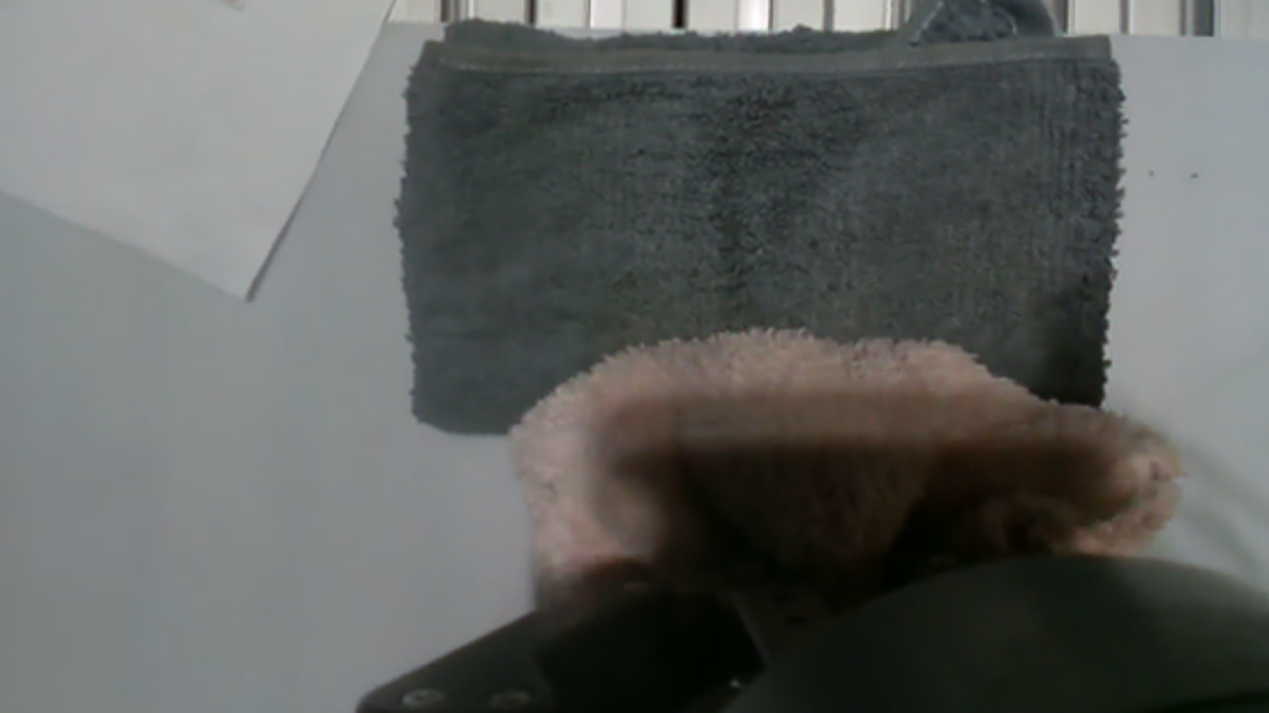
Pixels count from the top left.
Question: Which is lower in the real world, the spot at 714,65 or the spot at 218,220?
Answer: The spot at 218,220 is lower.

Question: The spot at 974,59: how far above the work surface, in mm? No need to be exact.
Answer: Its height is 50 mm.

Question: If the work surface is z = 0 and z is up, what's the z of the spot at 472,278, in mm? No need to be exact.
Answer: It's 48 mm up.

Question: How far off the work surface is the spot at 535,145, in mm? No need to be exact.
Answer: Its height is 56 mm.

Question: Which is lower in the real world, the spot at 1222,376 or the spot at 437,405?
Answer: It's the spot at 1222,376.

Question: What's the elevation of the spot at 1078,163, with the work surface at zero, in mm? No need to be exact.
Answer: It's 52 mm up.

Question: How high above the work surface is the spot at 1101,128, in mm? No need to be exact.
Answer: It's 54 mm up.

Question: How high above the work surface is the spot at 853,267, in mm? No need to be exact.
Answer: Its height is 44 mm.

